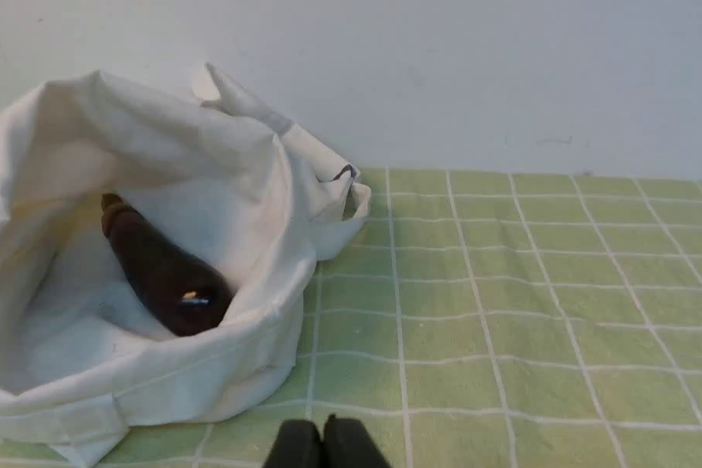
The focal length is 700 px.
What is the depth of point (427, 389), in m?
0.362
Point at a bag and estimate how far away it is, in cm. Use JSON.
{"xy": [62, 231], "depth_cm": 41.5}
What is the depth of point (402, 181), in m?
0.550
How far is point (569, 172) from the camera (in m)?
0.564
